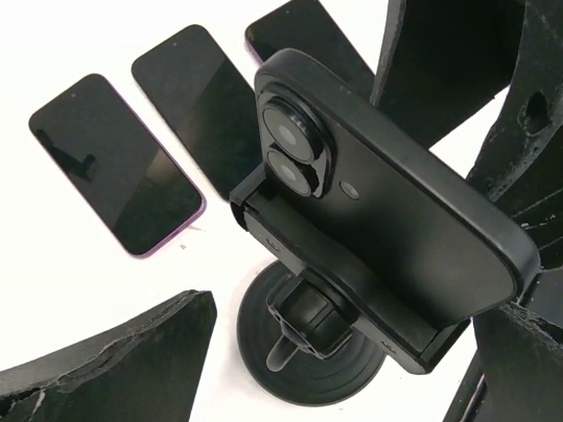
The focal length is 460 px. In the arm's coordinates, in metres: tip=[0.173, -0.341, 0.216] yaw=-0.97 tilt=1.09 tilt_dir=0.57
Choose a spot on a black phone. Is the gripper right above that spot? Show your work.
Black phone: pixel (356, 178)
Spot straight below the gripper: (340, 302)
Gap right in the image ≈ 0.001 m
Gap up in the image ≈ 0.020 m
Image right, in the arm's axes = (cos(yaw), sin(yaw)) = (cos(-0.97), sin(-0.97)) = (0.565, -0.825)
Image up, in the arm's axes = (-sin(yaw), cos(yaw)) = (0.825, 0.565)
Move = gap right × image right + gap up × image up = 0.001 × (0.565, -0.825) + 0.020 × (0.825, 0.565) = (0.017, 0.010) m
Goal = tip + move = (0.173, -0.341) + (0.017, 0.010) = (0.190, -0.331) m
Length of the move = √(0.017² + 0.010²) = 0.01972 m
Lined up (within 0.02 m)? 0.01972 < 0.02, so yes
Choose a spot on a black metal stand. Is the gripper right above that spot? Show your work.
Black metal stand: pixel (312, 382)
Spot straight below the gripper: (340, 302)
Gap right in the image ≈ -0.013 m
Gap up in the image ≈ -0.041 m
Image right, in the arm's axes = (cos(yaw), sin(yaw)) = (cos(-0.97), sin(-0.97)) = (0.565, -0.825)
Image up, in the arm's axes = (-sin(yaw), cos(yaw)) = (0.825, 0.565)
Move = gap right × image right + gap up × image up = -0.013 × (0.565, -0.825) + (-0.041) × (0.825, 0.565) = (-0.041, -0.012) m
Goal = tip + move = (0.173, -0.341) + (-0.041, -0.012) = (0.132, -0.353) m
Length of the move = √((-0.041)² + (-0.012)²) = 0.043 m
Lined up (within 0.02 m)? 0.043 ≥ 0.02, so no
